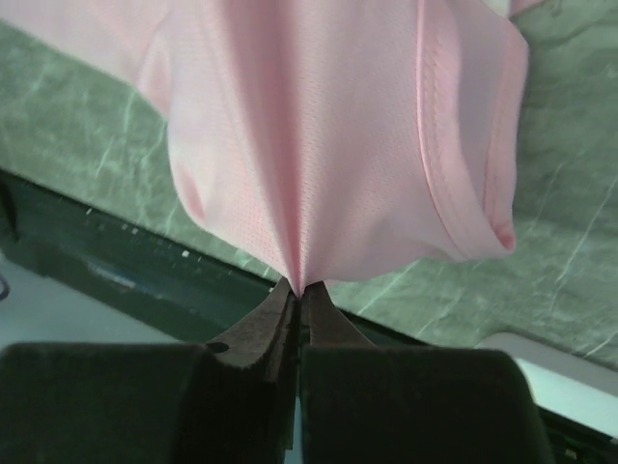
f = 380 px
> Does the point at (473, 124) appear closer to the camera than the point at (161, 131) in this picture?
Yep
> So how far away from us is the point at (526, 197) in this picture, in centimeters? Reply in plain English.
Relative to the camera, the point at (526, 197) sits at a depth of 18.1 centimetres.
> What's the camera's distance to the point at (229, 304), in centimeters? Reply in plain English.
The range from the camera to the point at (229, 304) is 31.2 centimetres.
